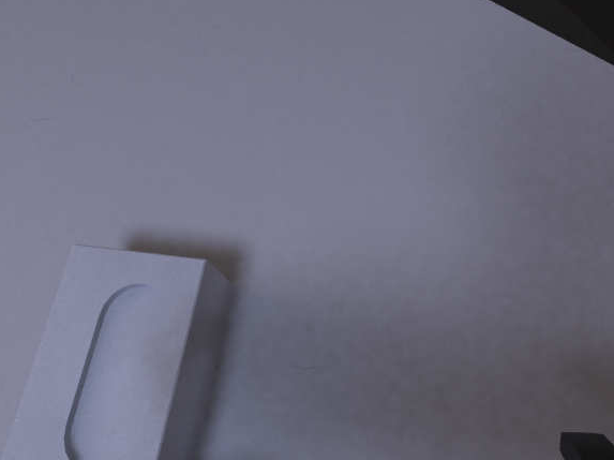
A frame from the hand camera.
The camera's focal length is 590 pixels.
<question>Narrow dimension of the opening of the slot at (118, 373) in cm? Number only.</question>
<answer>2</answer>
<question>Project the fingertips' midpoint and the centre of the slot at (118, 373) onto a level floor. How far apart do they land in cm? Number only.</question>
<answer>6</answer>
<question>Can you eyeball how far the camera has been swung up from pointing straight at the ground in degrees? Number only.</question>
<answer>23</answer>
